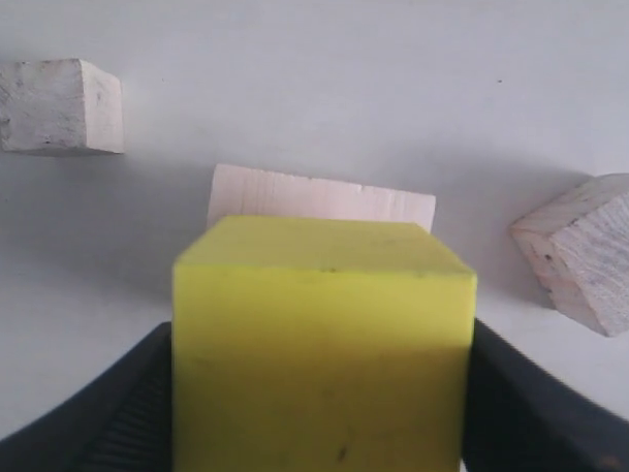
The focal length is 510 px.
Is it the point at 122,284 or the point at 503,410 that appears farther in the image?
the point at 122,284

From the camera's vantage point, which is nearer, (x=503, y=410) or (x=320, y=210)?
(x=503, y=410)

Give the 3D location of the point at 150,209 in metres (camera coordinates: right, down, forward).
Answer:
(-0.086, -0.014, 0.265)

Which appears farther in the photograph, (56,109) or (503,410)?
(56,109)

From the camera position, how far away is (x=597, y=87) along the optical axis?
0.247 meters

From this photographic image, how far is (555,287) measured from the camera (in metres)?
0.238

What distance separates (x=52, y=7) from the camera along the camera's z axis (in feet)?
0.844

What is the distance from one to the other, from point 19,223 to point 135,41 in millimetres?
114

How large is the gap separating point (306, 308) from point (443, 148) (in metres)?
0.183

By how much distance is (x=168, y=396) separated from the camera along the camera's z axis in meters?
0.098

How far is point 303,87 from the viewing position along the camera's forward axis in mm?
254

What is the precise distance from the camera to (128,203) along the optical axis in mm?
265

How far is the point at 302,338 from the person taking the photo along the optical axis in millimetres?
94

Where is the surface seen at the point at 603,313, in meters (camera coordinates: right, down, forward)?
(0.115, 0.031, 0.207)

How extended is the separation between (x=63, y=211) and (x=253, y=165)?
0.103 meters

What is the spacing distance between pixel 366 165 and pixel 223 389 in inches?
7.03

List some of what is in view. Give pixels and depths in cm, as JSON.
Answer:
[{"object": "large cube", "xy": [317, 199], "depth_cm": 17.9}, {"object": "yellow cube", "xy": [322, 340], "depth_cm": 9.5}]

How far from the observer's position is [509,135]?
0.826ft
